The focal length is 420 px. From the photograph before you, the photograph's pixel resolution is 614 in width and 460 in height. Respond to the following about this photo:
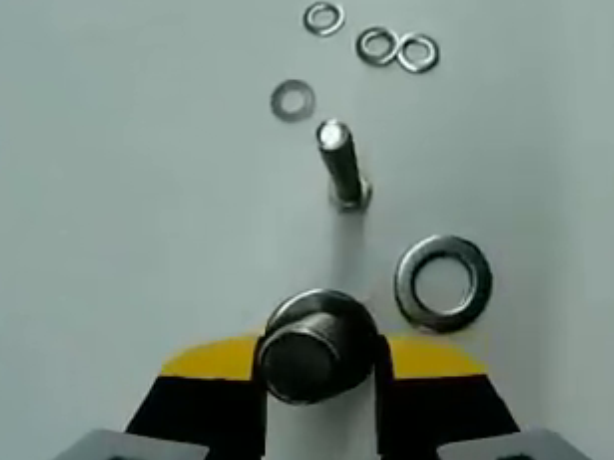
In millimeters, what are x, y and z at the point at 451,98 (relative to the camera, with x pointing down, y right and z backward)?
(-53, 61, -162)

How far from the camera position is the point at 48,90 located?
19.9 centimetres

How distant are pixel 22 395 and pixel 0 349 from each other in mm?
28

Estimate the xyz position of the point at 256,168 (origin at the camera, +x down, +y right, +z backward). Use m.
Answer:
(-0.025, -0.021, -0.172)

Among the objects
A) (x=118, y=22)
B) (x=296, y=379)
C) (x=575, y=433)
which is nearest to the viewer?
(x=296, y=379)

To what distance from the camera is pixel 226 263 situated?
0.551 feet

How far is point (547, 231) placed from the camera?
149 mm

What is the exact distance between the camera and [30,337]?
0.586 ft

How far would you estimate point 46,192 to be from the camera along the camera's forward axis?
0.618 feet

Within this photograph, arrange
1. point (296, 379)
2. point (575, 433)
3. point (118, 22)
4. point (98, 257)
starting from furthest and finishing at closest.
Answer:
point (118, 22) → point (98, 257) → point (575, 433) → point (296, 379)

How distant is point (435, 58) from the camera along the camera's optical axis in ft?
0.544

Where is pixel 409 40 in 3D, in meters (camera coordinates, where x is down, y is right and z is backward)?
(-0.082, 0.046, -0.169)

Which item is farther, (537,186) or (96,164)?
(96,164)

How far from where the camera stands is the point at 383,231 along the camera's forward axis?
16.0cm

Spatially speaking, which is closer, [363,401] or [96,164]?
[363,401]

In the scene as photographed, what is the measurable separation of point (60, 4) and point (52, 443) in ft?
0.856

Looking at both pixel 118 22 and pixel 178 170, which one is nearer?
pixel 178 170

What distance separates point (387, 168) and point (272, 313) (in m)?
0.072

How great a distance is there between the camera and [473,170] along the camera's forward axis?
0.157 metres

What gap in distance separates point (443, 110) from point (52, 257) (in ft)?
0.638

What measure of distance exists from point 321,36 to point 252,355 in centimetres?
14.1

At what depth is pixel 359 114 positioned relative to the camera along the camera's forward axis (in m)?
0.168

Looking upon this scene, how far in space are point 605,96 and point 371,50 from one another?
11.2 cm
